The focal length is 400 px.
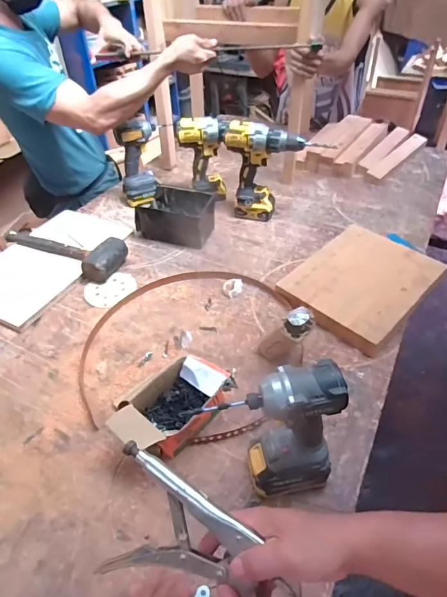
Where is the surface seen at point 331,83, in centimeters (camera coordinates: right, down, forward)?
(40.6, -81.0, 150.7)

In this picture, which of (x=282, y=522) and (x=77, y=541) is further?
(x=77, y=541)

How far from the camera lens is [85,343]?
2.744ft

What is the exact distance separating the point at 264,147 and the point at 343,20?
2.377 ft

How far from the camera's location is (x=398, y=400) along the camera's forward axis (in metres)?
1.627

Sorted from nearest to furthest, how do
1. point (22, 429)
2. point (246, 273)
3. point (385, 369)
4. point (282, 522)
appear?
point (282, 522) → point (22, 429) → point (385, 369) → point (246, 273)

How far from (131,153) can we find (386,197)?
78.7 cm

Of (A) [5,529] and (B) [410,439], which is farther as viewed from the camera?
(B) [410,439]

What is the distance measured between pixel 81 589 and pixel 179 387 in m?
0.316

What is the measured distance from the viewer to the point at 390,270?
924mm

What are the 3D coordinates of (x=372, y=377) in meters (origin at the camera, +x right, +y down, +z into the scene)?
(0.284, 0.152, 0.763)

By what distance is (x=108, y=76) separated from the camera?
2.033 metres

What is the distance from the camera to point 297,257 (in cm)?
104.0

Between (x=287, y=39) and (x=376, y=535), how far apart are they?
1.172 meters

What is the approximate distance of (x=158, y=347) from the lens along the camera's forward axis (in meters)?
0.828

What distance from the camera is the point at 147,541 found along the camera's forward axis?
0.570m

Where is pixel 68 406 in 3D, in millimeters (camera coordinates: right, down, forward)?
(-284, 197, 731)

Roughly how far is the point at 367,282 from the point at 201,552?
672mm

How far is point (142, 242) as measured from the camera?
1.095 meters

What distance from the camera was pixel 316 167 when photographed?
1.373 meters

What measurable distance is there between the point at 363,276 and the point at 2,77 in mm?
983

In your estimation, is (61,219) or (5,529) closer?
(5,529)

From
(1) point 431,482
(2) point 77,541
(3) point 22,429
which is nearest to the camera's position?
(2) point 77,541
